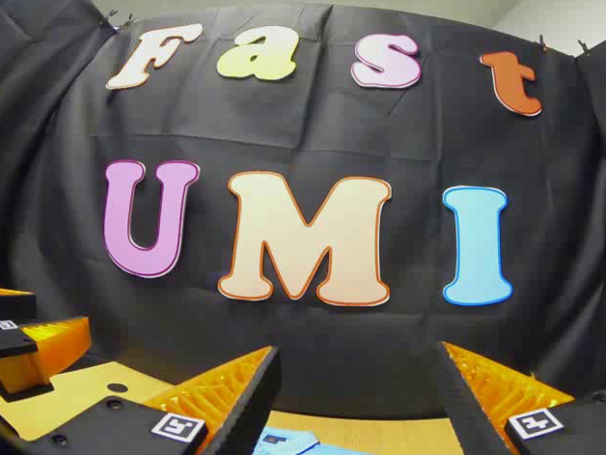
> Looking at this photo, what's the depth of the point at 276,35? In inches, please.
I'd say 30.4in.
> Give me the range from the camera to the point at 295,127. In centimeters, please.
72.4cm, roughly.
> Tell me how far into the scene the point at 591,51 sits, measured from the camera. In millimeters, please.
It's 697mm away.
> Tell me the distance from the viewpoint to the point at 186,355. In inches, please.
Somewhere near 25.2in.
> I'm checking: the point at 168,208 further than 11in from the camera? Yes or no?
yes
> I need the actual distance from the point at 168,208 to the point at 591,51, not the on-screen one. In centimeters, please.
Around 180.3cm.
